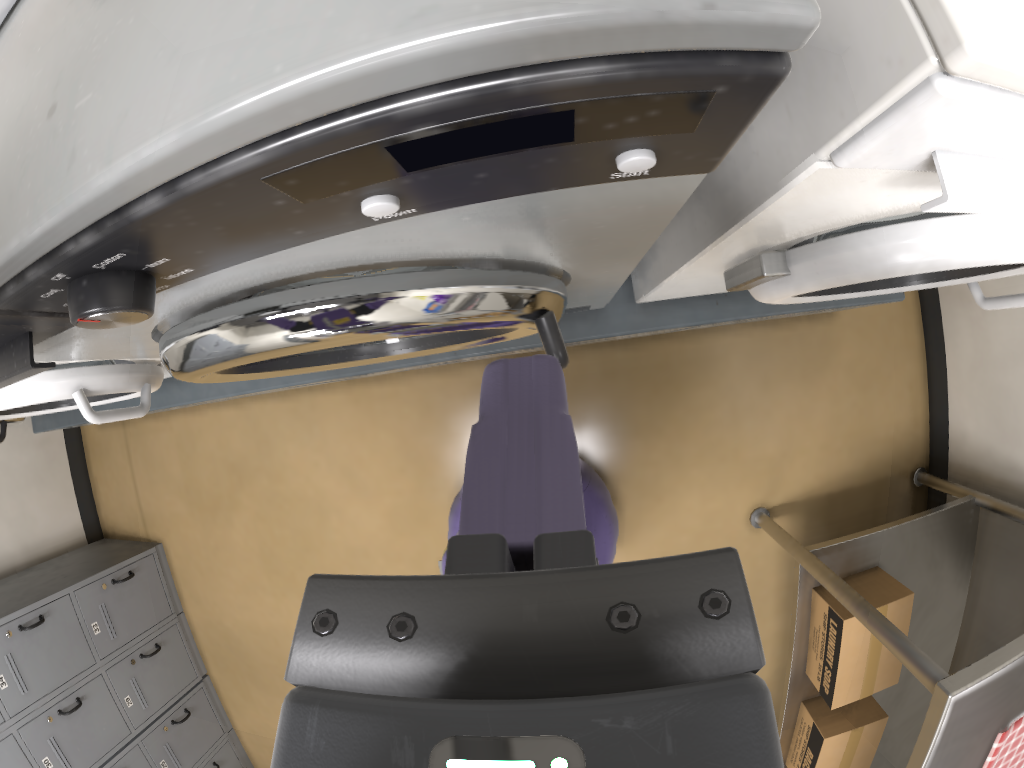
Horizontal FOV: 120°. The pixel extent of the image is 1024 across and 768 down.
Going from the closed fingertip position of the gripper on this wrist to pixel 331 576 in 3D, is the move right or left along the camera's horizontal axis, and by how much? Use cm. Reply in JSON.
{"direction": "left", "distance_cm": 3.3}

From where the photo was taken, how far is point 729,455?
4.061ft

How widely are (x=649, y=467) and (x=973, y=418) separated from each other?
3.271 ft

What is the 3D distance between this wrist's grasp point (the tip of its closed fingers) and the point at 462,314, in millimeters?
226

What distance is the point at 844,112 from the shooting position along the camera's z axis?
0.16m

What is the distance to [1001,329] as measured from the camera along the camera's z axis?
2.588 ft

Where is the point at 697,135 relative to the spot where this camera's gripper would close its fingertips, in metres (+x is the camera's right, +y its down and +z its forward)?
(0.065, -0.091, 0.025)

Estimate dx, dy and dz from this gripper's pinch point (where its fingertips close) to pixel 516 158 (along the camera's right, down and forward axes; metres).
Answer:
(-0.002, -0.082, 0.035)

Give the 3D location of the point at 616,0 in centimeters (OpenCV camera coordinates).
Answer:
(2.4, -8.9, 8.7)

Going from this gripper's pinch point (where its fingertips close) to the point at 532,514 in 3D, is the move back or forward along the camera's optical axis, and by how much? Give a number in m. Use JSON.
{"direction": "back", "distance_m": 0.042}

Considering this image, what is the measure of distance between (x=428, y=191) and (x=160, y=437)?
180.1 centimetres

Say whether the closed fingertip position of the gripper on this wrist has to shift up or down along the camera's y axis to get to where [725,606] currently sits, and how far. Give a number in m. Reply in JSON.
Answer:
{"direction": "down", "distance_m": 0.031}

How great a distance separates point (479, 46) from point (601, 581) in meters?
0.12

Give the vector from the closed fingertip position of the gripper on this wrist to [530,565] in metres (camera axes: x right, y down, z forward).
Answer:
(0.000, 0.036, -0.042)

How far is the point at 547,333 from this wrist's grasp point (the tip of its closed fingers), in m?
0.29

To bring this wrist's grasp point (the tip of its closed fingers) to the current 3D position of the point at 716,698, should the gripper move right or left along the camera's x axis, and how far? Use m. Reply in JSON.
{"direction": "right", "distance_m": 0.022}

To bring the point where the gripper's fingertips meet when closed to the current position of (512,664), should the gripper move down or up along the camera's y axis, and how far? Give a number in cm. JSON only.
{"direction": "down", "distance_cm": 3.8}

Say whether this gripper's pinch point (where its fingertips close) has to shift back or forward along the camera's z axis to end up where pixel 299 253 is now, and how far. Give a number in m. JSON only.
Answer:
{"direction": "forward", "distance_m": 0.116}

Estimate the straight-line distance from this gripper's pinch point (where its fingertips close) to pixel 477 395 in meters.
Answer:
1.18

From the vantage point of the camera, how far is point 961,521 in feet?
2.87
